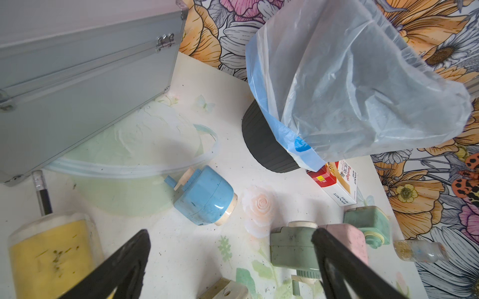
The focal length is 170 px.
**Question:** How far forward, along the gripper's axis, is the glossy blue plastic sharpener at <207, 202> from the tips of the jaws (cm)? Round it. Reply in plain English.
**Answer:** Projected onto the approach axis, the distance from the fingertips to the glossy blue plastic sharpener at <207, 202> comes to 10 centimetres.

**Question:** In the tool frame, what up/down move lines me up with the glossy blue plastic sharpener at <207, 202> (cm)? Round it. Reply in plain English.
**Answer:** The up/down move of the end effector in its own frame that lines it up with the glossy blue plastic sharpener at <207, 202> is 7 centimetres down.

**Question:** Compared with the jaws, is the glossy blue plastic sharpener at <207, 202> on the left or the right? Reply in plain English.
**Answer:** To reach the glossy blue plastic sharpener at <207, 202>, the hand has to go left.

